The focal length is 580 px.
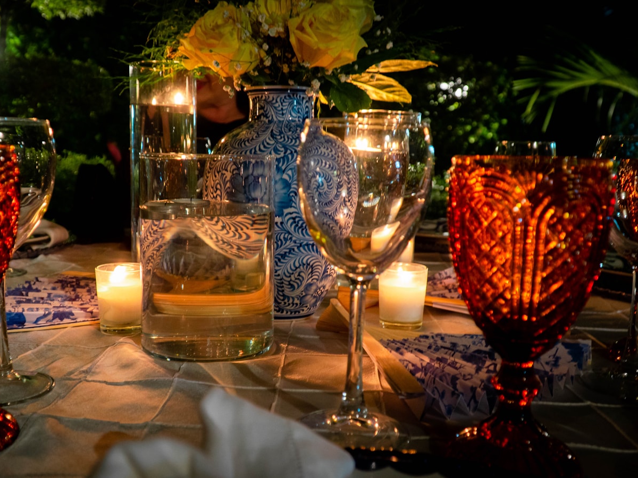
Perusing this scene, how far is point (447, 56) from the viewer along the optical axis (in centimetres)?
407

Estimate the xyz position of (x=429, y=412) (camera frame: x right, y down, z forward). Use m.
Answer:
(0.10, 0.16, 0.55)

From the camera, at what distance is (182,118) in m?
1.04

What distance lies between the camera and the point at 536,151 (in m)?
0.91

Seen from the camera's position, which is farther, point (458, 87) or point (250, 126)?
point (458, 87)

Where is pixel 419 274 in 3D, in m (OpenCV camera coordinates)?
(0.14, 0.05, 0.83)

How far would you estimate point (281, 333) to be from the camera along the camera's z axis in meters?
0.81

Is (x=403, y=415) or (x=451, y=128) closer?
(x=403, y=415)

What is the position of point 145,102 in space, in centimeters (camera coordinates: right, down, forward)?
(-31, -25, 103)

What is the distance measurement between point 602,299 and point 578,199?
0.70 m

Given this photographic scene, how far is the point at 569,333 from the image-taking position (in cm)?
83

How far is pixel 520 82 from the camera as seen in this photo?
3.95 meters

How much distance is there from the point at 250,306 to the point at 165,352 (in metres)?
0.12

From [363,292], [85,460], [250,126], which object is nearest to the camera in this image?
[85,460]

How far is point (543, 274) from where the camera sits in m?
0.45

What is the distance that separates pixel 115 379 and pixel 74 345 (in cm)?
14

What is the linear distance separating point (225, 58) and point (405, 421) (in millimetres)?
574

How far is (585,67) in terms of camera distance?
376cm

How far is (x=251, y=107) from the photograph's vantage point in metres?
0.94

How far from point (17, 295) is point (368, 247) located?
0.65 m

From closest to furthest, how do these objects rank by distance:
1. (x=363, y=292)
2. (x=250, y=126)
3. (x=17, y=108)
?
(x=363, y=292)
(x=250, y=126)
(x=17, y=108)

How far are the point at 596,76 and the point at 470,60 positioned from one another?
0.77 metres

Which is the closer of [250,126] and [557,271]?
[557,271]
